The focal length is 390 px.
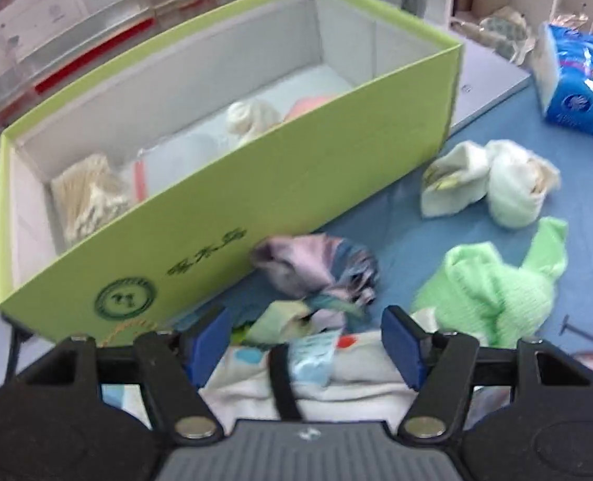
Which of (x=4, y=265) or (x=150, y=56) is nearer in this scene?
(x=4, y=265)

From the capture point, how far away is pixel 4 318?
0.236 meters

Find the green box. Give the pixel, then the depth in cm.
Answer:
(247,196), 18.3 cm

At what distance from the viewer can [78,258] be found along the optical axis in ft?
0.499

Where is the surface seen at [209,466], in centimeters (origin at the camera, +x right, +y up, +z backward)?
(-1.4, -3.5, -5.2)

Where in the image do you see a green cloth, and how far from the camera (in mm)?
(493, 284), 168 mm

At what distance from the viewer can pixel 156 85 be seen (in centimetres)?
26.6

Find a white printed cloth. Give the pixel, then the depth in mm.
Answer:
(300, 373), 140 mm

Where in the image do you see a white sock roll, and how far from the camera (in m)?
(250, 120), 0.233 m

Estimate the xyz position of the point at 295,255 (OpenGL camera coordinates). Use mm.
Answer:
(0, -8, -202)

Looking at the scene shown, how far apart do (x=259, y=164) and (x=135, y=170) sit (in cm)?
13.7

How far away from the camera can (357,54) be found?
0.904 feet

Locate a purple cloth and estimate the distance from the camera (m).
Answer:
(315,264), 0.206 m

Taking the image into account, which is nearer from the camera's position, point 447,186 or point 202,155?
point 447,186

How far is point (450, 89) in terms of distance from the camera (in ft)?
0.666

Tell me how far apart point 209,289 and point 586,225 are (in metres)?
0.265

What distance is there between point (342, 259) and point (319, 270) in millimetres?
15

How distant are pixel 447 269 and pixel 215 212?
116 millimetres

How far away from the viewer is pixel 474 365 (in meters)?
0.083

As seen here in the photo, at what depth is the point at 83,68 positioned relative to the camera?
0.969ft

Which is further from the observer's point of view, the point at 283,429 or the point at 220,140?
the point at 220,140

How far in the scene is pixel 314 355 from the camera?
14.3cm
